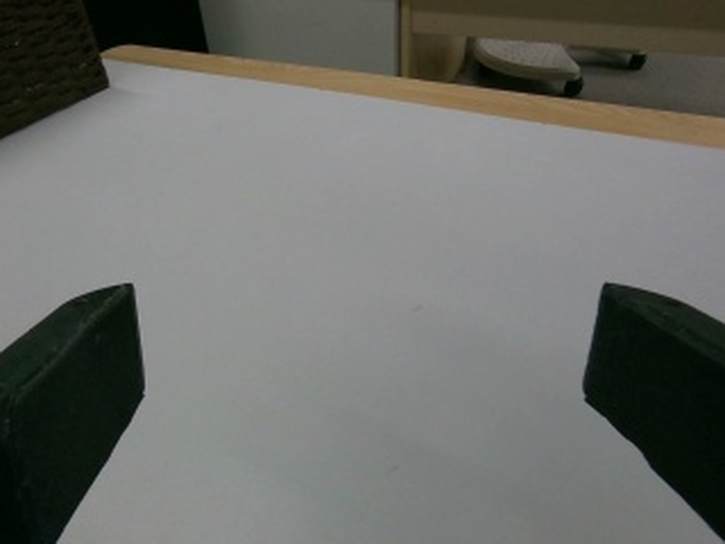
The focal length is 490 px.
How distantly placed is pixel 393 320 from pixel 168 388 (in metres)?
0.113

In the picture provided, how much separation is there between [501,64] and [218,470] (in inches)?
73.34

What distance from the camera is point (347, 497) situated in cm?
18.5

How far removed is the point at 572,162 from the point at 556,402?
0.197m

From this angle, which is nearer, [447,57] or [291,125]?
[291,125]

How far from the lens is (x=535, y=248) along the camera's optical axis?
0.284 metres

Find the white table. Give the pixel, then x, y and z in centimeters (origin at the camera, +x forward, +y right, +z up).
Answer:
(347,205), at (32.4, -1.0, 4.4)

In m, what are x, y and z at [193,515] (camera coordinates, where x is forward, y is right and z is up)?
(0.181, -0.064, -0.092)

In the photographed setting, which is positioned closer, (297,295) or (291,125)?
(297,295)

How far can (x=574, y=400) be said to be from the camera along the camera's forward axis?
21.3 cm

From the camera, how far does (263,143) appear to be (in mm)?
390

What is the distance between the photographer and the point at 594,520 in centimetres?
17.8

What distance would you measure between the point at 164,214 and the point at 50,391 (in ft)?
0.935

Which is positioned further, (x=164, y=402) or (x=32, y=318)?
(x=32, y=318)

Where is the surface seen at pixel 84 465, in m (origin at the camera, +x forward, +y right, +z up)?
(0.071, -0.042, -0.029)

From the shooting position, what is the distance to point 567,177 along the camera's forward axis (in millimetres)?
334

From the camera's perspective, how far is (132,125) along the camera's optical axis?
16.96 inches

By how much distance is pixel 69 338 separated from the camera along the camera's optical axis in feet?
0.224
